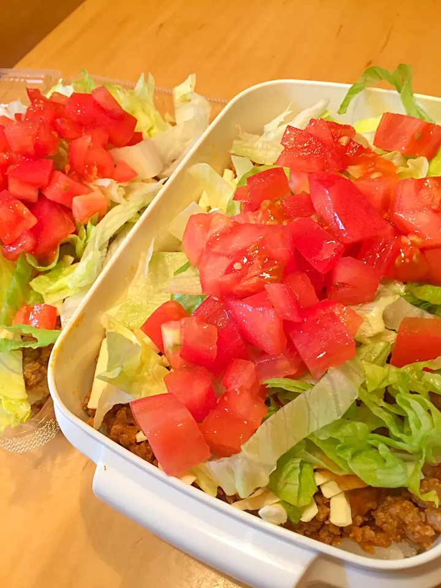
Query: How long does the diced tomato @ (x=170, y=432) measure from end to end?
Result: 23 mm
Query: Please check if the diced tomato @ (x=170, y=432)'s width goes beyond 30 mm.
a: No
b: Yes
Result: a
Query: Straight-line distance, the shredded lettuce @ (x=392, y=79) to the diced tomato @ (x=170, y=432)?
a: 77 mm
b: 38 mm
c: 156 mm
Result: c
Query: Looking at this photo, what's the depth of the shredded lettuce @ (x=392, y=79)?
a: 1384 mm
b: 812 mm
c: 279 mm
d: 476 mm
Result: c
